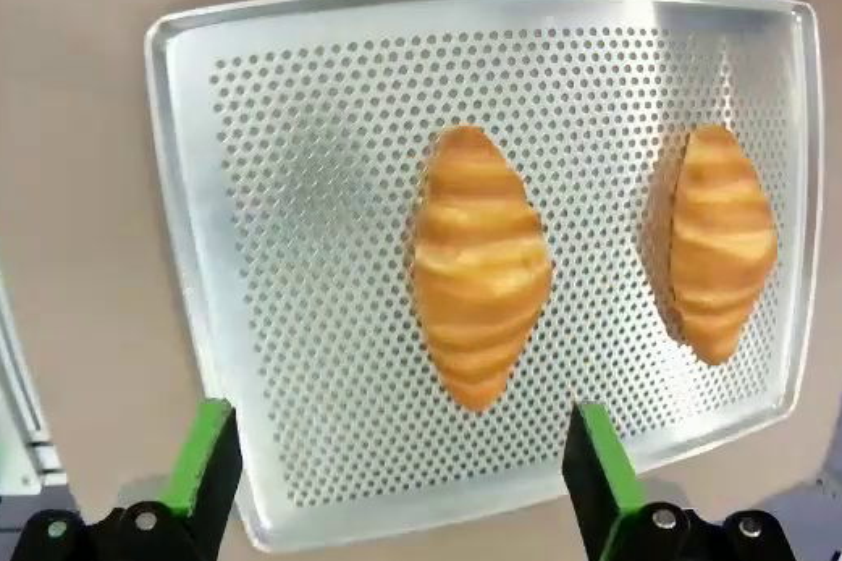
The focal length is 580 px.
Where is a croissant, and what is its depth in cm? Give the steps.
Location: (484, 269)
Endpoints: (412, 266), (550, 272)
Size in pixels = √((550 - 412)² + (272 - 266)²) = 138 px
Physical size ≈ 6.7 cm
Distance = focal length × physical size / size in pixels = 580 × 6.7 / 138 = 28.2 cm
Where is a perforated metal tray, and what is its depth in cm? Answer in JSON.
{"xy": [299, 107], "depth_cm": 27.8}
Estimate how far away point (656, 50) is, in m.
0.300
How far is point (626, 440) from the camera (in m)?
0.356
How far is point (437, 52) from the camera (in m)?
0.283
